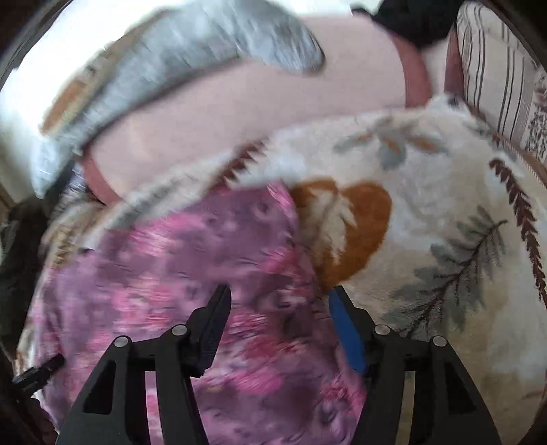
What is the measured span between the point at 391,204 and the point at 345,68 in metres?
0.251

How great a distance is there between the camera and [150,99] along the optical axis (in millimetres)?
241

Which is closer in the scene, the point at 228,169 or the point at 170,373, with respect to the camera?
the point at 170,373

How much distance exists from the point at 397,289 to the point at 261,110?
11.89 inches

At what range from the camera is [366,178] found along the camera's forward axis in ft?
0.604

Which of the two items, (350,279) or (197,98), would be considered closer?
(350,279)

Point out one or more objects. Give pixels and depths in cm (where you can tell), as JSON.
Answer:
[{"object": "pink sheet", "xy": [239, 103], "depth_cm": 27.6}, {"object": "garment", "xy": [191, 260]}]

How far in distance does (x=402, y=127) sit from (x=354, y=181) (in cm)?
15.6

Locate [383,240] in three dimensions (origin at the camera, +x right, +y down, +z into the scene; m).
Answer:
(0.079, 0.005, 0.144)

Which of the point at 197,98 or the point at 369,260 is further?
the point at 197,98

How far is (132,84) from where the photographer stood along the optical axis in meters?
0.185

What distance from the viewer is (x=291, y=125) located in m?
0.309

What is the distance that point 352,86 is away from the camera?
266 millimetres

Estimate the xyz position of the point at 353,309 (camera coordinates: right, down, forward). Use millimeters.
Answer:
(36, 36, 90)

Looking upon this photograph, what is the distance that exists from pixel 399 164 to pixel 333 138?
0.316 ft

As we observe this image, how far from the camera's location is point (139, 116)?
0.257 metres

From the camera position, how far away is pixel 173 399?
0.041 meters

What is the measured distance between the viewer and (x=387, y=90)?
0.269 metres
